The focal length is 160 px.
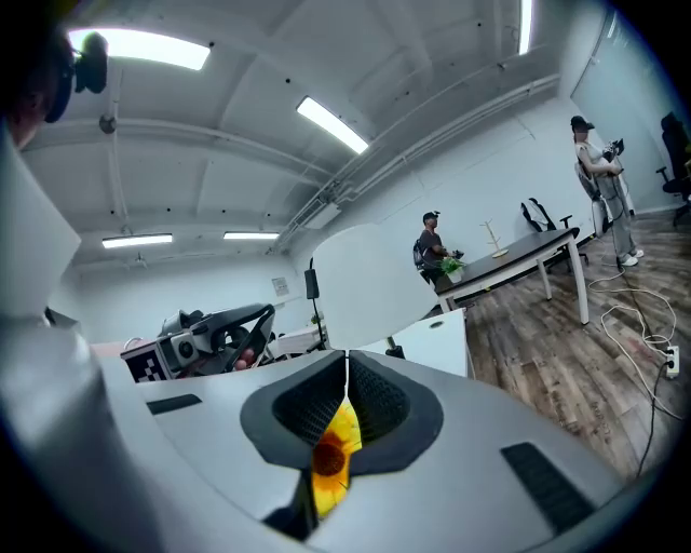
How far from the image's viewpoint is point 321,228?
457.5 centimetres

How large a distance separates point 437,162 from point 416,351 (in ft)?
11.357

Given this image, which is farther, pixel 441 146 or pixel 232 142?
pixel 441 146

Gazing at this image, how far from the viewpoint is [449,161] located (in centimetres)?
242.1

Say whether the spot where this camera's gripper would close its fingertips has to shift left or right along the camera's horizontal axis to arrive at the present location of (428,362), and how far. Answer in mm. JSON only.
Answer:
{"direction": "right", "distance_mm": 243}

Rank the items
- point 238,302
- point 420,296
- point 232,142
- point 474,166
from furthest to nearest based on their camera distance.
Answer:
point 238,302
point 474,166
point 232,142
point 420,296

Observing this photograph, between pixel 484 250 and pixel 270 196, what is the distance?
4.356 meters

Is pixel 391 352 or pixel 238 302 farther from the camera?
pixel 238 302

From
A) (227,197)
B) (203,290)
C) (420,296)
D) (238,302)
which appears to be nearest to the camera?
(420,296)

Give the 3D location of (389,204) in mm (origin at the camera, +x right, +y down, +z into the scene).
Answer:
(905, -1452, 3317)

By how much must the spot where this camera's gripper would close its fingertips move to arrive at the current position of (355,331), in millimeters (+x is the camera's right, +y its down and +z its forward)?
(19, 29, 116)

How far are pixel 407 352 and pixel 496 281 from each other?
2.967 meters

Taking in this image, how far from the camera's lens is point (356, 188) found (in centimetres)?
311.7

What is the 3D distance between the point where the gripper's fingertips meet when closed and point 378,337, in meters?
0.114

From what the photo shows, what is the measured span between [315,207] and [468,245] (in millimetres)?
3212

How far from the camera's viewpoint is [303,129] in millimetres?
2126

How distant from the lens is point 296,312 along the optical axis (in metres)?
5.056

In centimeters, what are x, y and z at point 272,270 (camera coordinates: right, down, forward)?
(-234.5, -5.4, 490.8)

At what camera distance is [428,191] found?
2802 millimetres

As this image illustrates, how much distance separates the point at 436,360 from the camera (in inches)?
15.85

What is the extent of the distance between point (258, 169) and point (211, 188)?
3.106ft

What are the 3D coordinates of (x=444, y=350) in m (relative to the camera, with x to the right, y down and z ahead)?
(0.295, 0.238, 0.428)

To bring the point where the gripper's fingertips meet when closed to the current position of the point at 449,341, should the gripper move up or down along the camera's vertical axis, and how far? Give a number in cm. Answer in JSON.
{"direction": "down", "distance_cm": 17.3}

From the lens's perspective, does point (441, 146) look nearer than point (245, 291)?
Yes

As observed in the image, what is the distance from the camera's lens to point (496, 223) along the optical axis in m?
2.214

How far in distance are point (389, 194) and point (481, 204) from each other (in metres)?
1.814

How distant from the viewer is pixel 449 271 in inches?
46.48
